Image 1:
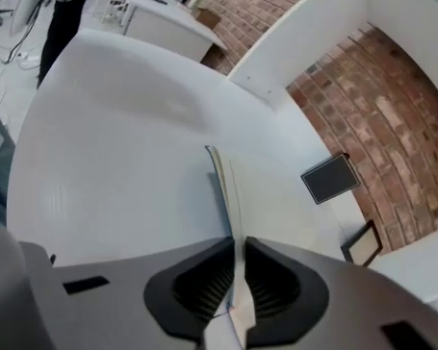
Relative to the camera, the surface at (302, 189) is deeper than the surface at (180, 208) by 16.5 cm.
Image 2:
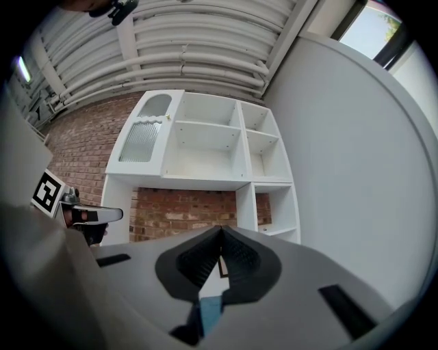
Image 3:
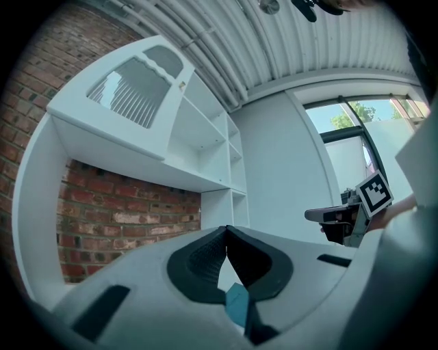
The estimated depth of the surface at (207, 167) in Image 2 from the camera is 71.2 cm.
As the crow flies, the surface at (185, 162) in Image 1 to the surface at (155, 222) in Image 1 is 7.4 cm.
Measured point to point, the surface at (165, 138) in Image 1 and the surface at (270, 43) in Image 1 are 36.6 cm apart.
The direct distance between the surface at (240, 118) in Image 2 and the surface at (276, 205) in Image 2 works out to 62.3 cm.
